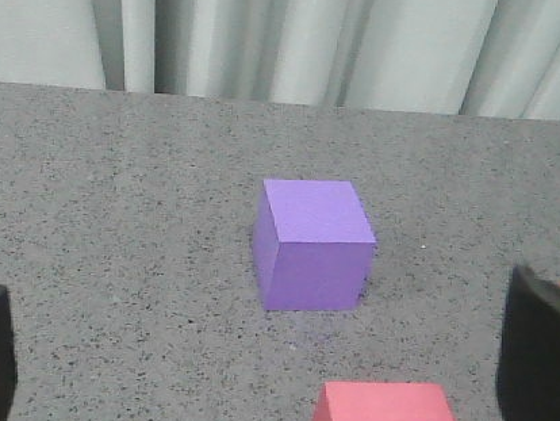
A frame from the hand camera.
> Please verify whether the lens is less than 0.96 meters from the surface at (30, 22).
yes
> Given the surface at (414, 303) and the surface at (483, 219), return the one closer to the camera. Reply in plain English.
The surface at (414, 303) is in front.
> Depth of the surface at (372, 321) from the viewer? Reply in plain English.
Maybe 0.434 meters.
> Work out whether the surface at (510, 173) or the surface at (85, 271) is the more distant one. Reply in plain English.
The surface at (510, 173) is the more distant one.
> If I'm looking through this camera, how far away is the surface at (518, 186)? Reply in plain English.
Depth: 0.588 meters.
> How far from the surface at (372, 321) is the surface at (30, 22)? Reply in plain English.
~0.378 meters
